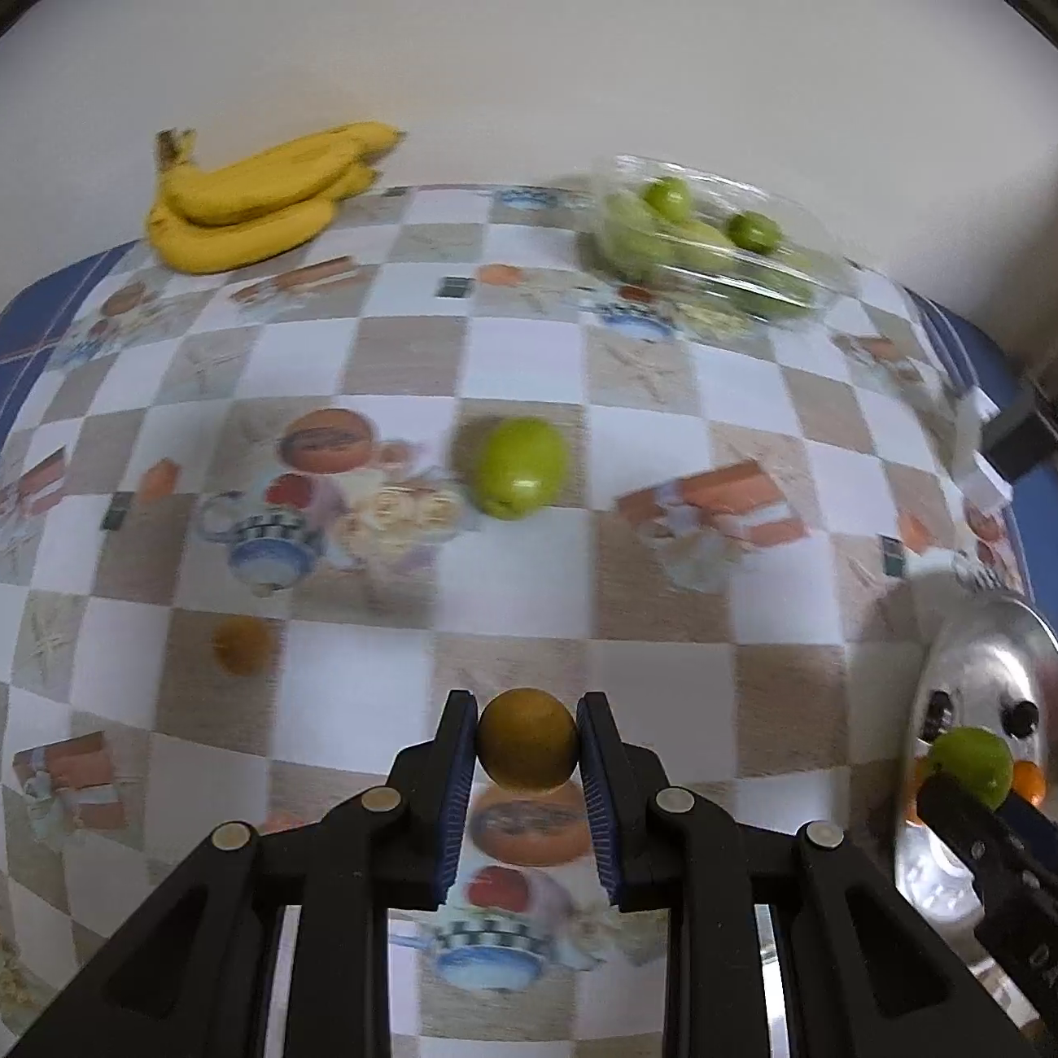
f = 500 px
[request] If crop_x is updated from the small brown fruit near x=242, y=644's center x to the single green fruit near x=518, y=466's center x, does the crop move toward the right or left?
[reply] Right.
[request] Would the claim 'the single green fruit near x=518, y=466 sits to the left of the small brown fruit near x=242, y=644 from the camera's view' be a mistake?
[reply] Yes.
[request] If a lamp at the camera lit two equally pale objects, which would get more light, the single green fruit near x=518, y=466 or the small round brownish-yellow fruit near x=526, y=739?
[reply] The small round brownish-yellow fruit.
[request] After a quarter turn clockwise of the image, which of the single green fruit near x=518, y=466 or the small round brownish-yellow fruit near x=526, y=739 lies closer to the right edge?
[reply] The single green fruit.
